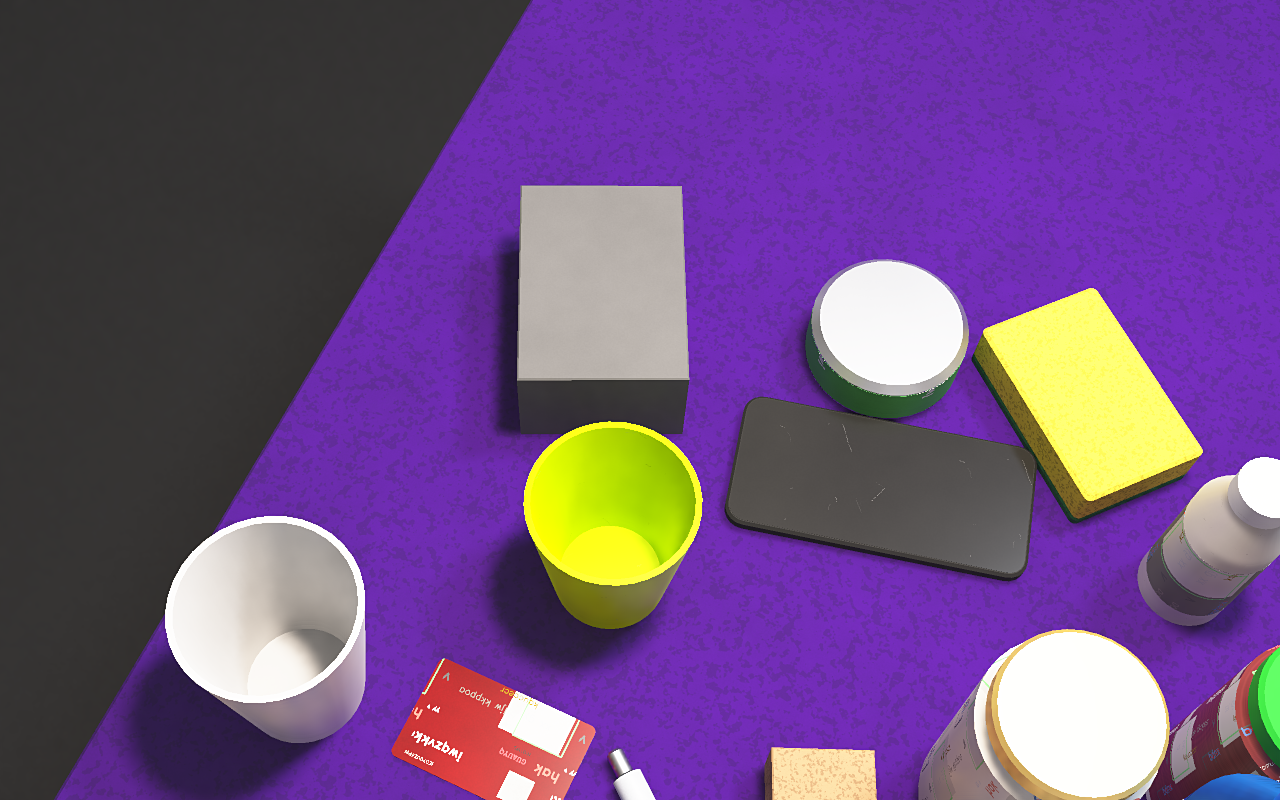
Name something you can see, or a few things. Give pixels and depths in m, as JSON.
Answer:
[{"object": "can", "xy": [886, 338], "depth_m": 0.846}, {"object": "phone", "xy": [883, 488], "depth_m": 0.835}]

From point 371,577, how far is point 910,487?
28.4 centimetres

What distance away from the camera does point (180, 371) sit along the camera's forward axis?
6.106 feet

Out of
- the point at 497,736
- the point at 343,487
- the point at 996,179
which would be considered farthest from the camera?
the point at 996,179

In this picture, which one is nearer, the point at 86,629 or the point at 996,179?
the point at 996,179

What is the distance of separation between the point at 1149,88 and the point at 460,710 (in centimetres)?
56.3

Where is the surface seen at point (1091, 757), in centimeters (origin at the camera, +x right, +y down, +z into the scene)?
(17.9, 14.1, 62.9)

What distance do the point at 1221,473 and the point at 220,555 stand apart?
522 mm

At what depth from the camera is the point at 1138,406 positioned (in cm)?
83.5

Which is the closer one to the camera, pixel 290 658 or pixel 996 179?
pixel 290 658

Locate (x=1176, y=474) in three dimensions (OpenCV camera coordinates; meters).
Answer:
(0.283, 0.039, 0.838)

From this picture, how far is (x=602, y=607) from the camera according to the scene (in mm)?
757

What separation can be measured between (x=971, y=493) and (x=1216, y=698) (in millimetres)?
180

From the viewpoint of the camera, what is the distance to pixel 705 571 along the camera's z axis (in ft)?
2.686

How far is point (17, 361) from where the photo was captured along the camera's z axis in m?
1.860

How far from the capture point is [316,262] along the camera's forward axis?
1.937 meters

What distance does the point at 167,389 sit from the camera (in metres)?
1.850

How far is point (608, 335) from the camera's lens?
810 mm
